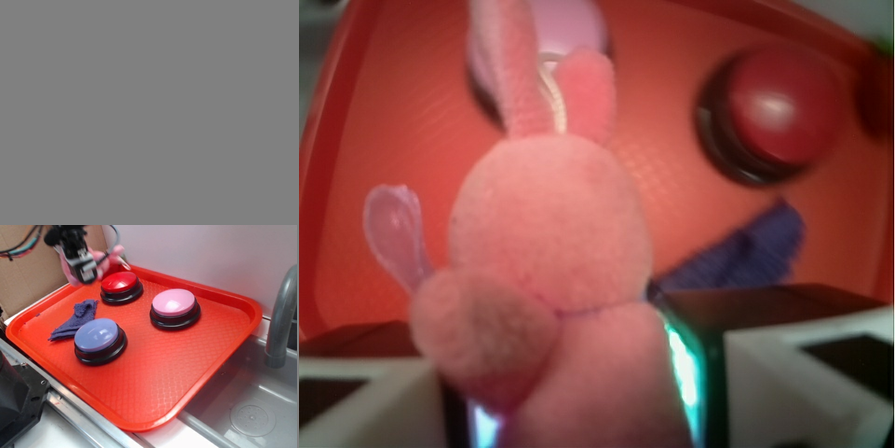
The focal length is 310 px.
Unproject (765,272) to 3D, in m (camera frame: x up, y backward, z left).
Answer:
(-0.026, -0.177, -0.108)

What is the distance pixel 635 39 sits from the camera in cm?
19.2

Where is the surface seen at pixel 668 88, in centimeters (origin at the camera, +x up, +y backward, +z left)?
(8.9, -19.1, -5.5)

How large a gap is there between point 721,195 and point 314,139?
0.848 feet

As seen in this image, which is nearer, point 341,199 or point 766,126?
point 766,126

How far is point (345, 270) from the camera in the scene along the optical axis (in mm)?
184

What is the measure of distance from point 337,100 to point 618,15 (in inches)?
7.48

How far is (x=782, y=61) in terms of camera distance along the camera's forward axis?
0.160 meters

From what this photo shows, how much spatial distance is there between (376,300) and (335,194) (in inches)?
2.87

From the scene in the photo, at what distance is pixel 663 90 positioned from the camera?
0.627 feet

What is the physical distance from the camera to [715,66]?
192 millimetres

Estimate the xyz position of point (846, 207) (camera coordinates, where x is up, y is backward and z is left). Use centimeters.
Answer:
(1.5, -19.3, -17.9)

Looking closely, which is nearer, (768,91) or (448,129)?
(768,91)

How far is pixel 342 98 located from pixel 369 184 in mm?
61

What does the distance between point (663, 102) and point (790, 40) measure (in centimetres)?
10.4

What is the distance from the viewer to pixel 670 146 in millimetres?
191

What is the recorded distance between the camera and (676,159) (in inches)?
7.50

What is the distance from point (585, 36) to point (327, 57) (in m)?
0.166

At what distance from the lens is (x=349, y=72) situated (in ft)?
0.607

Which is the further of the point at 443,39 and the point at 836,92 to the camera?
the point at 443,39

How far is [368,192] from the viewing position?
0.186 meters
